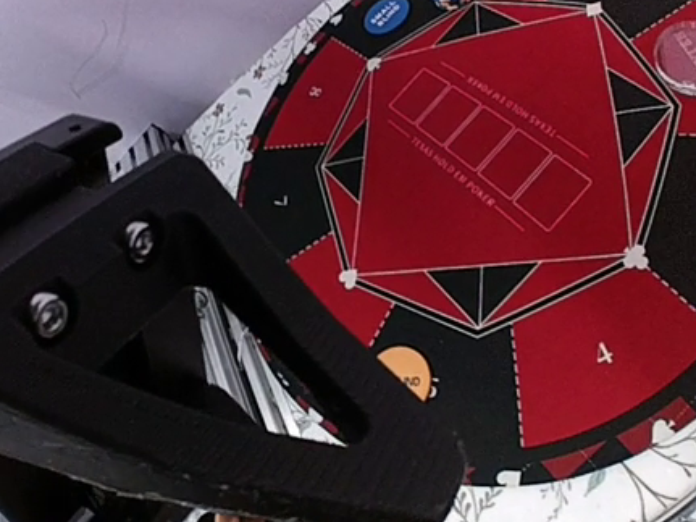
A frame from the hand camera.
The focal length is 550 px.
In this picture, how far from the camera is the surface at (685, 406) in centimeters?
Somewhere near 26.2 cm.
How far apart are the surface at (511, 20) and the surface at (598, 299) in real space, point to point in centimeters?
roughly 24.4 cm
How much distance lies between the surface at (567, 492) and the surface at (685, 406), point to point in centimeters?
It's about 8.3 cm.
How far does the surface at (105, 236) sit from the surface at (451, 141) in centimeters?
I'd say 35.5 cm.
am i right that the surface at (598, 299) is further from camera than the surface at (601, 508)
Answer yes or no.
yes
